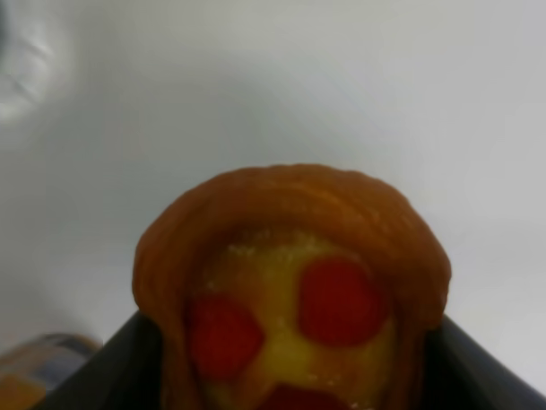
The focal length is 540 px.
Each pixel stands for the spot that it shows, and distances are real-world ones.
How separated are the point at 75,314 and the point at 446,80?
156mm

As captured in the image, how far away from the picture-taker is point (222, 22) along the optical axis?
0.207 metres

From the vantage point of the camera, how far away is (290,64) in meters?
0.207

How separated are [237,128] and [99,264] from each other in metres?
0.079

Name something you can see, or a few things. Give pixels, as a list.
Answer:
- tart [293,294]

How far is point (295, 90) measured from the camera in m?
0.208

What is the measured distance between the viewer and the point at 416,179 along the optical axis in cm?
20.8

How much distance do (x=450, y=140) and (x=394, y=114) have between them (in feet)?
0.077

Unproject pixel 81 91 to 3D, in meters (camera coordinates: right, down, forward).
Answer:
(-0.075, -0.044, 0.214)

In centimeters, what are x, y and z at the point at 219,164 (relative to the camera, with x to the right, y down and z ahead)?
(-2.1, -1.6, 21.3)

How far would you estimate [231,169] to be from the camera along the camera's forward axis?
213mm

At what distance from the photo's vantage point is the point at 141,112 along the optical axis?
21.3cm

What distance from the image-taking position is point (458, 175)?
0.206 metres

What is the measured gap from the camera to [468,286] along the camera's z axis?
210 millimetres

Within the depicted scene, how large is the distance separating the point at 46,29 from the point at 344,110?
0.120 meters
